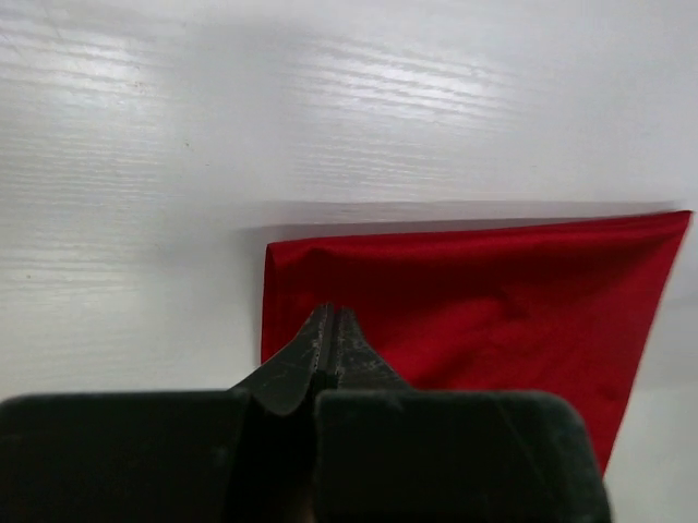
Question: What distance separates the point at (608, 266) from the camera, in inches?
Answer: about 9.5 inches

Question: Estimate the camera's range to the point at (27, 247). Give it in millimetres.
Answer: about 154 millimetres

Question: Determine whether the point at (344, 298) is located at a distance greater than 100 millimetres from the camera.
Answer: yes

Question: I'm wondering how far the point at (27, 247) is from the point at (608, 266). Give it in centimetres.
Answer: about 27.8 centimetres

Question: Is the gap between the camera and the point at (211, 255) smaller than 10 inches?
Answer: yes

